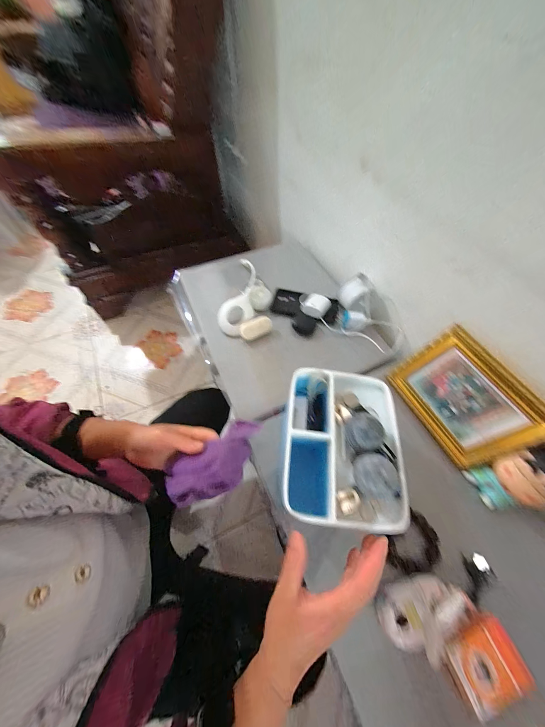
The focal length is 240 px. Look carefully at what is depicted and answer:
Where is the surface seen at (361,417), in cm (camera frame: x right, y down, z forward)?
(11.9, 7.2, 31.4)

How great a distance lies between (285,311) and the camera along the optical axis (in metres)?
0.587

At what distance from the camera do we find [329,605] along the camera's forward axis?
0.756 ft

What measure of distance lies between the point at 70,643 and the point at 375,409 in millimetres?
389

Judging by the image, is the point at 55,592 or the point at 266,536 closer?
the point at 55,592

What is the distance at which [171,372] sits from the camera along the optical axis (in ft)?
3.202

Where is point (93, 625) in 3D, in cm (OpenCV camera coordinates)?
(-15.2, 22.2, 20.0)

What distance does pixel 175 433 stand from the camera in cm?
32.6

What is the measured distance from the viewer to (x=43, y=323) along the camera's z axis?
3.476 feet

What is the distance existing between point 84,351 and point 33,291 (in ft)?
1.648

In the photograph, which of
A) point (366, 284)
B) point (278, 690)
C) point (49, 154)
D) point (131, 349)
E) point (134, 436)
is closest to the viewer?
point (278, 690)

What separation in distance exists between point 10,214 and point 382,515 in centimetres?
180.8

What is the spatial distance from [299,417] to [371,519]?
161 mm

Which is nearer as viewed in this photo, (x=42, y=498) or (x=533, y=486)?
(x=42, y=498)

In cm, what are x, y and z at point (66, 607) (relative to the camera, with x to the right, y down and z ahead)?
(-16.4, 19.5, 18.8)

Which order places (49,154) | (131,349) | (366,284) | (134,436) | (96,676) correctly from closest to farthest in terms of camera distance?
(96,676)
(134,436)
(366,284)
(49,154)
(131,349)

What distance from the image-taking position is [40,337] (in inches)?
40.12

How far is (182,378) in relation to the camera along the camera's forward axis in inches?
38.26

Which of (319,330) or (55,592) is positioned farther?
(319,330)

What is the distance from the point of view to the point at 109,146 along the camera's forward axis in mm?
661

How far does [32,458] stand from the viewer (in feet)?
0.638

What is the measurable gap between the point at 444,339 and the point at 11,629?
0.592 metres

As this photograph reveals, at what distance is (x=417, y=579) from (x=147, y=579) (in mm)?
369
